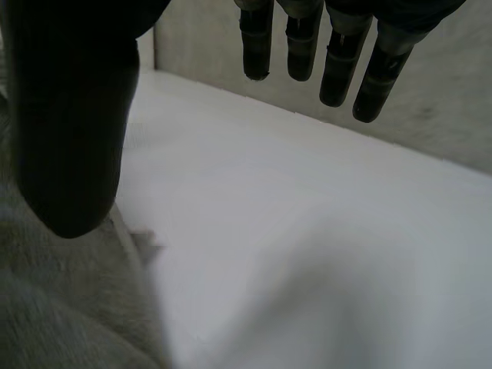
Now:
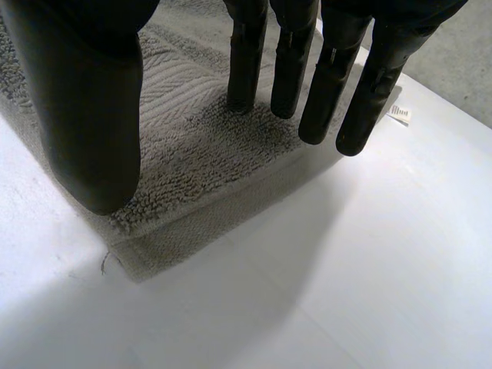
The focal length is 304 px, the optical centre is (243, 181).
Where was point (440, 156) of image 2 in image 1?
out of view
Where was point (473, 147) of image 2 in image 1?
out of view
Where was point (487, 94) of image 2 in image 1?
out of view
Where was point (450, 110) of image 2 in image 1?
out of view
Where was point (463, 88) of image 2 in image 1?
out of view
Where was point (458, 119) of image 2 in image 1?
out of view
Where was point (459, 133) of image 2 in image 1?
out of view
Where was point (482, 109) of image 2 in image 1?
out of view
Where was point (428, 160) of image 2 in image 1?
out of view
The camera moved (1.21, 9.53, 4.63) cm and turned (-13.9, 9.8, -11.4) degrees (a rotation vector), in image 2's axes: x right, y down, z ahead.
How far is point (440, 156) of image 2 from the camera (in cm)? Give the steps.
Match in image 1: out of view, so can't triangulate
Depth ≈ 38.3 cm
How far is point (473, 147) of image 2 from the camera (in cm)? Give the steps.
Match in image 1: out of view, so can't triangulate
Depth ≈ 42.5 cm
